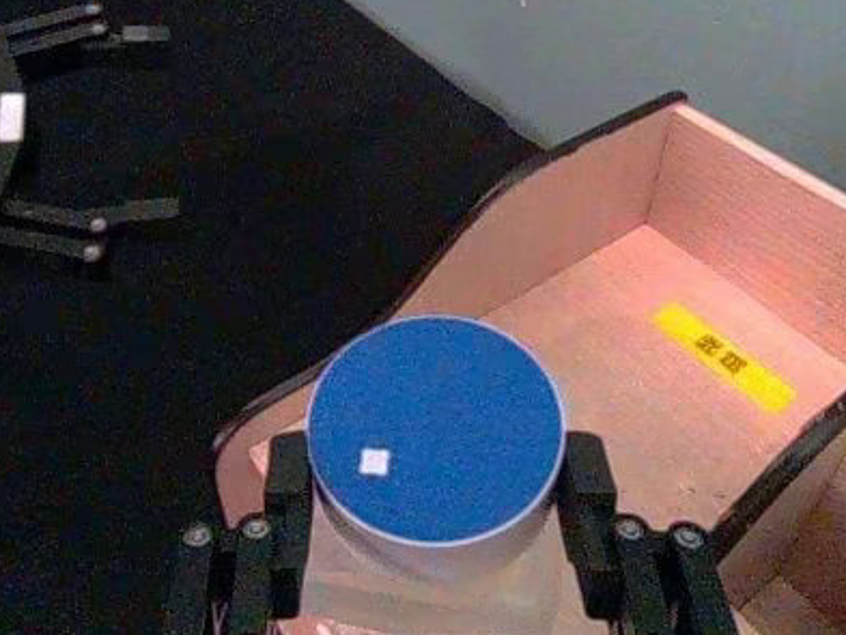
Is the blue lid more than 0.03 m in width?
A) Yes B) No
A
Depth of the blue lid from the viewer?
A) 0.084 m B) 0.264 m C) 0.149 m D) 0.048 m
C
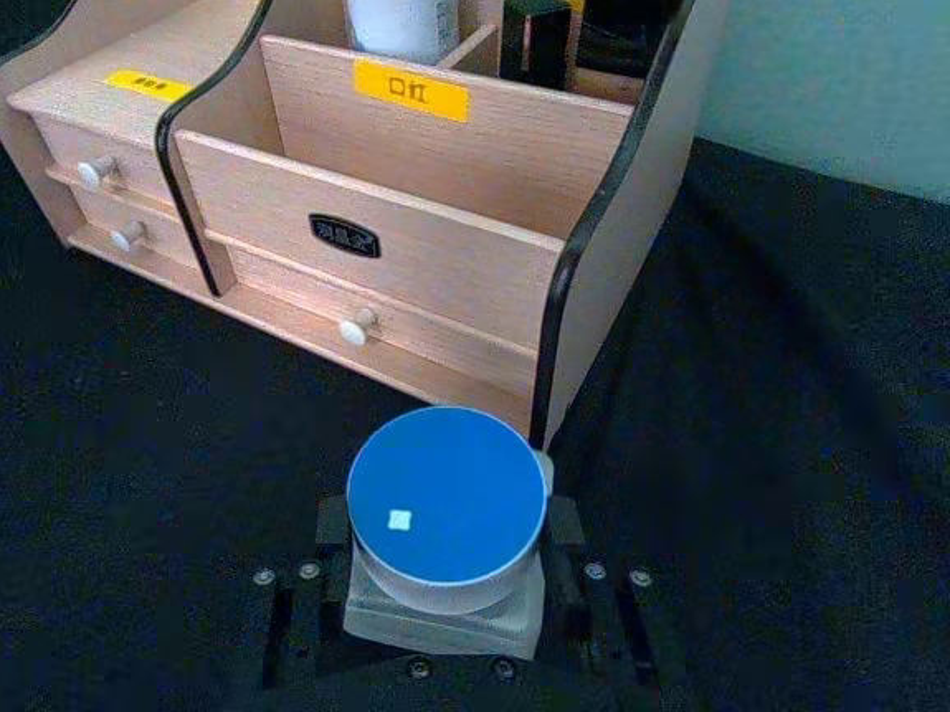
Depth of the blue lid from the viewer?
A) 0.088 m B) 0.148 m
B
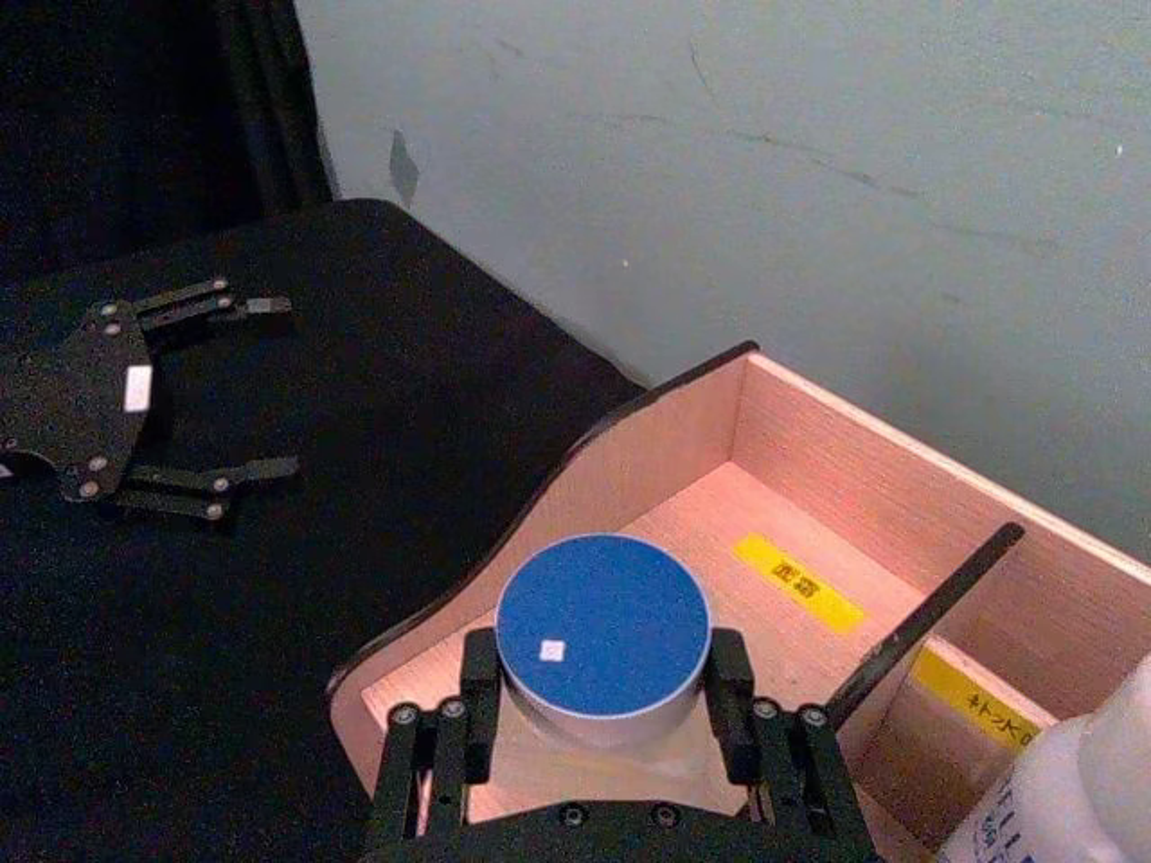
Depth of the blue lid from the viewer?
A) 0.096 m B) 0.367 m C) 0.150 m D) 0.234 m
C
